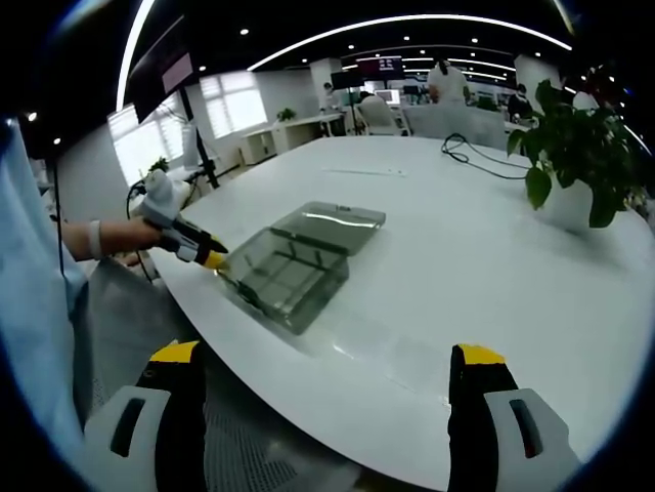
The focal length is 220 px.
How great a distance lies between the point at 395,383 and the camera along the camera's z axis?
6.70 inches

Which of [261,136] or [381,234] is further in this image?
[261,136]

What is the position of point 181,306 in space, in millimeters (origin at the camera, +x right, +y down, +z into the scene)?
(-252, 96, 302)

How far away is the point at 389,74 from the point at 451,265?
2.706 meters

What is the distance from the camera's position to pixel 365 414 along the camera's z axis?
0.152 metres

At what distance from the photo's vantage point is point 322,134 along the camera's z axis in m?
3.859

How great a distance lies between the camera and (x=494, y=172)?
497 millimetres

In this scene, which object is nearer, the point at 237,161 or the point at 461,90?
the point at 461,90

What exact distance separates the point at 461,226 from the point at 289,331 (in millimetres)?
327

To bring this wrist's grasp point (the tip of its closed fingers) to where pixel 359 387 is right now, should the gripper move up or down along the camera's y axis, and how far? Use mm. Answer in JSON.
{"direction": "down", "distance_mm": 68}

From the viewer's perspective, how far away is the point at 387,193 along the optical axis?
47.2cm

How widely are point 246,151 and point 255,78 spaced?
2026 millimetres

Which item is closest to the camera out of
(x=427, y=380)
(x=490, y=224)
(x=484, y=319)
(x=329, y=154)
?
(x=427, y=380)

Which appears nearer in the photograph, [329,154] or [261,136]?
[329,154]

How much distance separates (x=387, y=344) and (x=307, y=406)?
0.337 feet

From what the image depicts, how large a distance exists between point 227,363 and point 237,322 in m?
0.062

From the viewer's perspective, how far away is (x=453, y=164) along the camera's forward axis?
577 mm

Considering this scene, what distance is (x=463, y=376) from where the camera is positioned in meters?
0.068

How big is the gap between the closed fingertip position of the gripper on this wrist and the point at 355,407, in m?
0.090

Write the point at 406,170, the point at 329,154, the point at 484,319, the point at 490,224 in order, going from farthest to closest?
the point at 329,154 → the point at 406,170 → the point at 490,224 → the point at 484,319

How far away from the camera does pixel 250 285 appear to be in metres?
0.314

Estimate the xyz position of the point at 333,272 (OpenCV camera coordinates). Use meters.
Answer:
(0.005, 0.024, 0.244)

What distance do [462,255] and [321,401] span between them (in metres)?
0.268

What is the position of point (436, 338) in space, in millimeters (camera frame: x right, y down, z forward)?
(114, 93, 196)

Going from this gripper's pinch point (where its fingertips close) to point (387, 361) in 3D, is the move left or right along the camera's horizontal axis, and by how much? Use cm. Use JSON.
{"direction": "right", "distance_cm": 5.4}

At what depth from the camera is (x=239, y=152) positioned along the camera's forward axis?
430.7cm

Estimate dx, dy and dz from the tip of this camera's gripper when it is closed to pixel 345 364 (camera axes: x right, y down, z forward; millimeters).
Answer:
(13, 53, 73)
